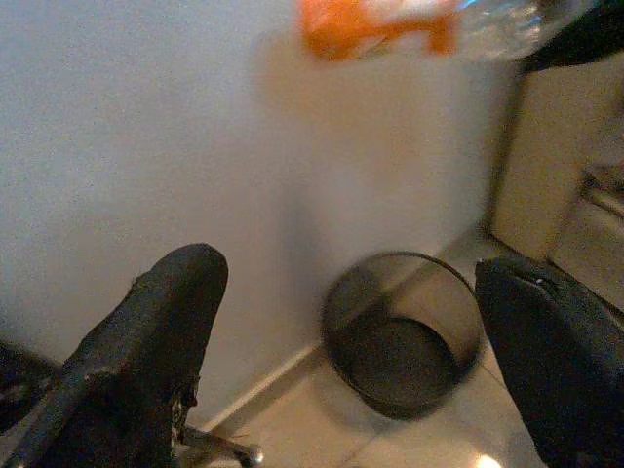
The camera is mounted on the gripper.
Tell me how far into the scene point (574, 372) sits, measured from the camera. (Unit: inches) 2.6 inches
Please determine how far apart point (260, 102) and point (97, 124) are. (Unit: inches) 5.4 inches
Let me know whether point (97, 124) is farther from the camera than 20 inches. True or false? false
Point (260, 102) — depth, in inches? 14.3 inches
What's the camera's distance to point (227, 56), in inches? 12.6 inches
Can you tell how far point (26, 370) is from the camera, in inches? 12.9 inches
Nearer to camera: point (131, 144), or point (297, 427)? point (131, 144)
